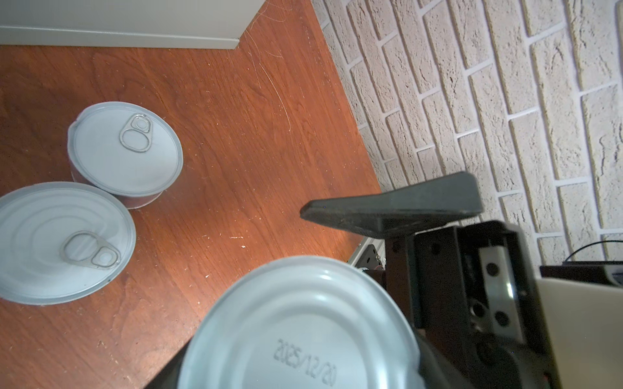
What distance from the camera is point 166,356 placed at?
0.734 feet

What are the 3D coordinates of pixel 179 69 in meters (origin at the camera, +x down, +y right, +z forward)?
(-0.160, -0.162, 0.280)

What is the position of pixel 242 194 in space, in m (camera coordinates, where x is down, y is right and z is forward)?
(-0.011, -0.091, 0.314)

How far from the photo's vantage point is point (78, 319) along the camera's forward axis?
0.186 meters

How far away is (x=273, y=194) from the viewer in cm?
35.4

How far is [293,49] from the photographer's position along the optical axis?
17.66 inches

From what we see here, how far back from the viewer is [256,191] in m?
0.331

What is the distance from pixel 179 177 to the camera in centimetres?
26.0

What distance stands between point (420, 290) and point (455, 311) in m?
0.021

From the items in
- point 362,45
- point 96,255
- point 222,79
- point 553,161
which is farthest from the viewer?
point 362,45

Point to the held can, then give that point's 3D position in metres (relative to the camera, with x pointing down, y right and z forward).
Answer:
[297,326], at (0.038, -0.003, 0.071)

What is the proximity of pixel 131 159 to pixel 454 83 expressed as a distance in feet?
1.934

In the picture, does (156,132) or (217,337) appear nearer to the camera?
(217,337)

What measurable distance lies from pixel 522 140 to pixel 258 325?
2.036 feet

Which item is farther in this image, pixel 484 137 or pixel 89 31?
pixel 484 137

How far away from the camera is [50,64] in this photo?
199 millimetres

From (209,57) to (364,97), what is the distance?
16.62 inches

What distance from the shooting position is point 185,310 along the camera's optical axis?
0.794ft
